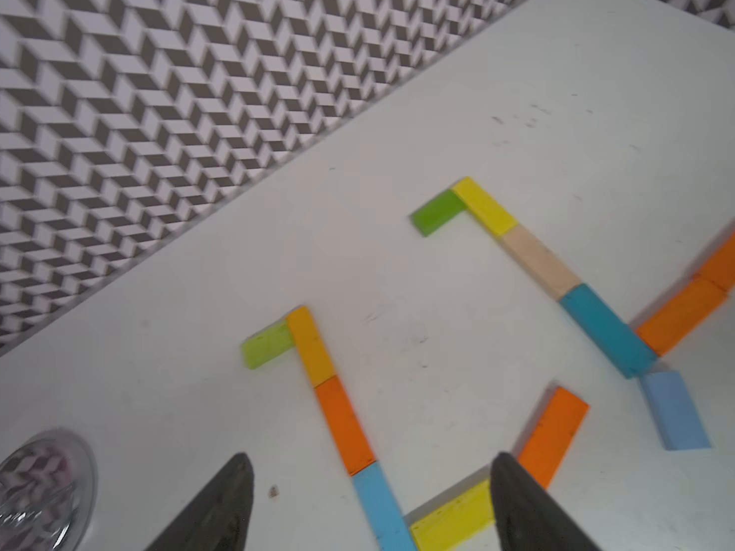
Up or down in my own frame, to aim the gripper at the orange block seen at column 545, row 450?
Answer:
down
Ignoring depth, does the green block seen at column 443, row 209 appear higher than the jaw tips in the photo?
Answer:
yes
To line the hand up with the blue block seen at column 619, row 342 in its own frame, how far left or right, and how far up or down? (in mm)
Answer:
243mm right, then 106mm down
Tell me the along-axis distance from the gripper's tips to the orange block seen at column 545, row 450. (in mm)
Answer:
131mm
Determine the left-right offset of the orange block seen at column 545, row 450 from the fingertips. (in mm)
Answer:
165mm right
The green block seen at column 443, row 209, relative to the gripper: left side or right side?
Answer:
right
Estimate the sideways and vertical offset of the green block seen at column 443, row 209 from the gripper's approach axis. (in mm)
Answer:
109mm right, then 34mm down
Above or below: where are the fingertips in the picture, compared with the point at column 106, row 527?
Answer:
above
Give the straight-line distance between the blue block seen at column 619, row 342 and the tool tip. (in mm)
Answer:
323mm
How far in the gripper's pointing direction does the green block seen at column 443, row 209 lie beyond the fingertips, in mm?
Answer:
331mm
